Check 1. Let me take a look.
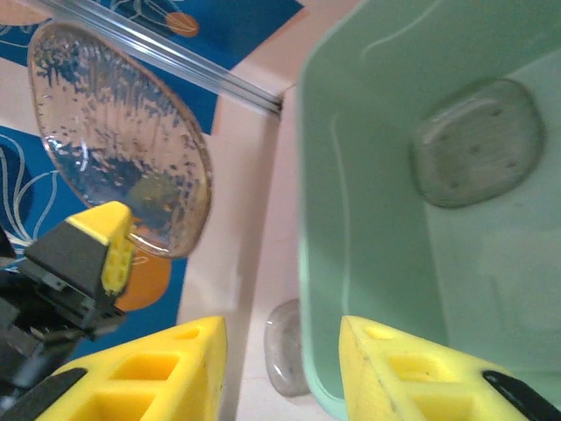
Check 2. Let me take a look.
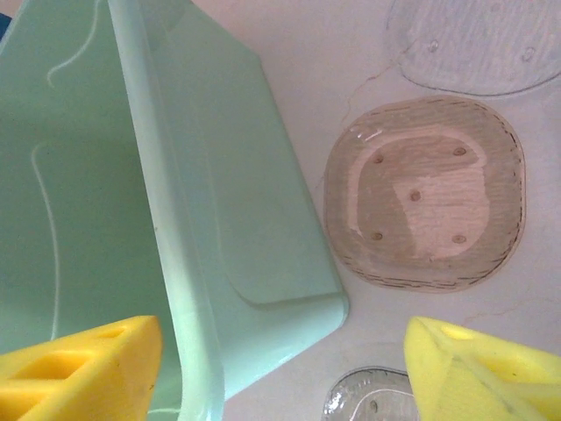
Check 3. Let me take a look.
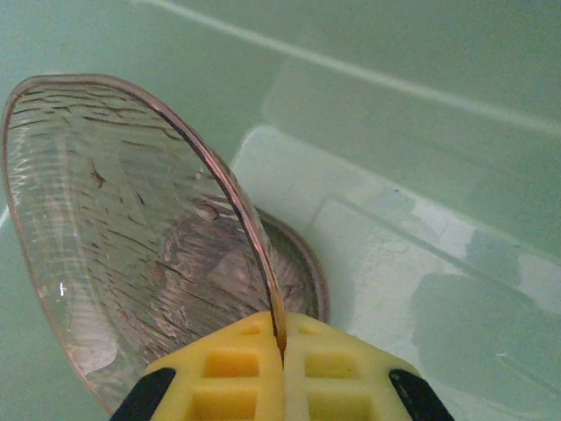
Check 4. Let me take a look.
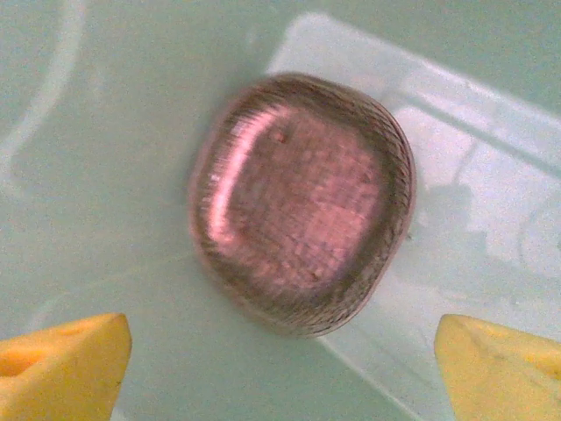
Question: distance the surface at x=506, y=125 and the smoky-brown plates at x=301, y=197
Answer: 127 millimetres

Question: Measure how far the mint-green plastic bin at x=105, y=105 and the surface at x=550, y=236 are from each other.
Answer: 255 millimetres

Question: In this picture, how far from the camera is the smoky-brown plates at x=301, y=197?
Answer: 228 millimetres

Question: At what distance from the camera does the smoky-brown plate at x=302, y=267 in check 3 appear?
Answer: 227 millimetres

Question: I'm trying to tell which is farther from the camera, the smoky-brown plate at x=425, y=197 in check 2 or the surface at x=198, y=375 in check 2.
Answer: The smoky-brown plate at x=425, y=197 in check 2

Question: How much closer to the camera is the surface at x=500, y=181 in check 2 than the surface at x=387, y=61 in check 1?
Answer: 140 millimetres

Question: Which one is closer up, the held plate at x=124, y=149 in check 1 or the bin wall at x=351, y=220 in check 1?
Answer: The held plate

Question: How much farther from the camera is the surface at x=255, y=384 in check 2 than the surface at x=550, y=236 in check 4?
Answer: 162 millimetres

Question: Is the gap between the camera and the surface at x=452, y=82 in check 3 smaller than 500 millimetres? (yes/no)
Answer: Yes

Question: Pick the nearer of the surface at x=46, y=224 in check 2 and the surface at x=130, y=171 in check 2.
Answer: The surface at x=46, y=224 in check 2

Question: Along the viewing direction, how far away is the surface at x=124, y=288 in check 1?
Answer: 264 millimetres

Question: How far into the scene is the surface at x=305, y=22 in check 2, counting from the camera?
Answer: 349 millimetres

